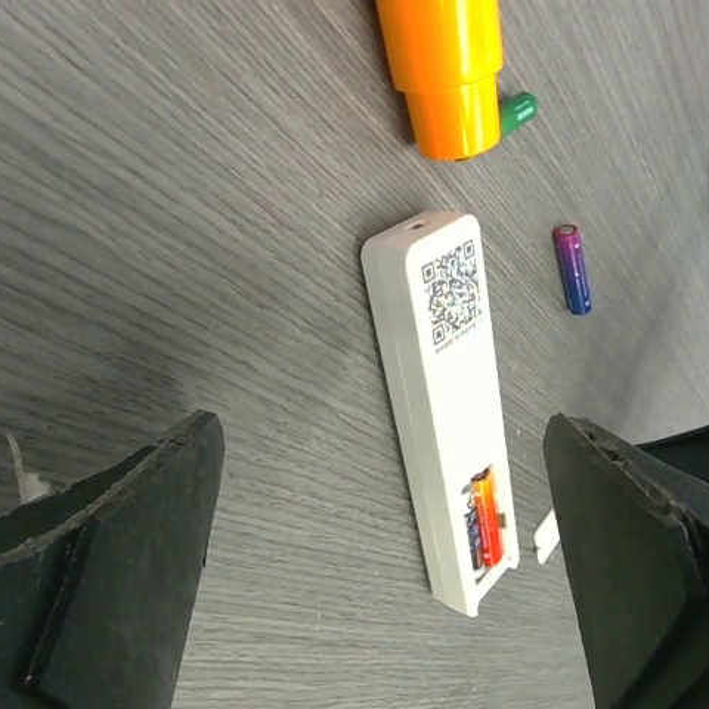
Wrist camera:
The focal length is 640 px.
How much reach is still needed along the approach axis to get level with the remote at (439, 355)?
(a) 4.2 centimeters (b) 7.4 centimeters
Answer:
(a)
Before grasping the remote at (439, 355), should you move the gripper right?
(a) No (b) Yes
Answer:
(b)
